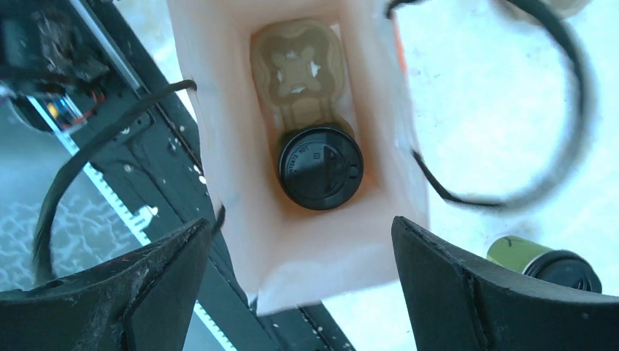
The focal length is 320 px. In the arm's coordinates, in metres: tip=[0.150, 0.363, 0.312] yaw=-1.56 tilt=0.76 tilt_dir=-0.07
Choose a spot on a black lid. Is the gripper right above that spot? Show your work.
Black lid: pixel (321, 160)
Going straight down, the gripper lands at: (290, 178)
Gap right in the picture ≈ 0.030 m
Gap up in the picture ≈ 0.020 m
Picture right, in the arm's axes = (cos(yaw), sin(yaw)) = (cos(-1.56), sin(-1.56)) = (0.011, -1.000)
Picture up, in the arm's axes = (-sin(yaw), cos(yaw)) = (1.000, 0.011)
Move = gap right · picture right + gap up · picture up = 0.030 · (0.011, -1.000) + 0.020 · (1.000, 0.011) = (0.020, -0.030) m
Target = tip + move = (0.150, 0.363) + (0.020, -0.030) = (0.170, 0.333) m
Distance to move = √(0.020² + (-0.030)²) = 0.036 m
Lined up (within 0.02 m)? 0.036 ≥ 0.02, so no
